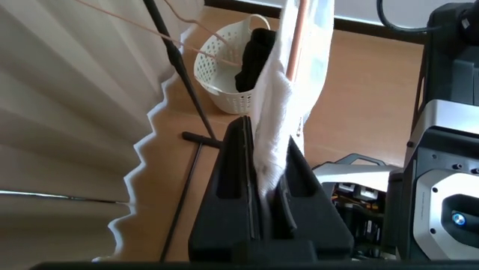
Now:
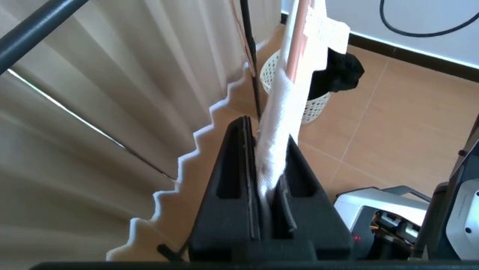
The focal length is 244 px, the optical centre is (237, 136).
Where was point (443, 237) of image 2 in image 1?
[411, 239]
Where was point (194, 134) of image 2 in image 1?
[135, 147]
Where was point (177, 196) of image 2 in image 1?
[135, 218]
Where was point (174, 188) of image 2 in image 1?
[129, 211]
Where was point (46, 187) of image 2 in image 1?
out of view
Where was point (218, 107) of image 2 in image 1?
[158, 111]
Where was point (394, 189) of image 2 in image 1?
[344, 159]
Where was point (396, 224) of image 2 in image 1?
[352, 190]
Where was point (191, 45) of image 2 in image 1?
[105, 55]
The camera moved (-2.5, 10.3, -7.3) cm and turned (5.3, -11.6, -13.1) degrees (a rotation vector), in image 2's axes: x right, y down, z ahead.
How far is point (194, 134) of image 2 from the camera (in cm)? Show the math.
Same point in image 1: (135, 147)
Lens distortion: small
Corrected for the turn = (135, 147) rotated by (-5.3, 11.6, 13.1) degrees = (186, 152)
Shift in y = 152 - 134 = 18 px
Pixels from centre = 152 - 136 = 16 px
Depth = (focal length * move down - pixels from centre * move ahead) / shift = (244 * 10.3 - 16 * (-7.3)) / 18 = (2513.2 - (-116.8)) / 18 = 2630 / 18 = 146.1 cm
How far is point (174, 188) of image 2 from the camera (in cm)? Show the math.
Same point in image 1: (129, 211)
Lens distortion: small
Corrected for the turn = (129, 211) rotated by (-5.3, 11.6, 13.1) degrees = (166, 210)
Shift in y = 210 - 188 = 22 px
Pixels from centre = 210 - 136 = 74 px
Depth = (focal length * move down - pixels from centre * move ahead) / shift = (244 * 10.3 - 74 * (-7.3)) / 22 = (2513.2 - (-540.2)) / 22 = 3053.4 / 22 = 138.8 cm
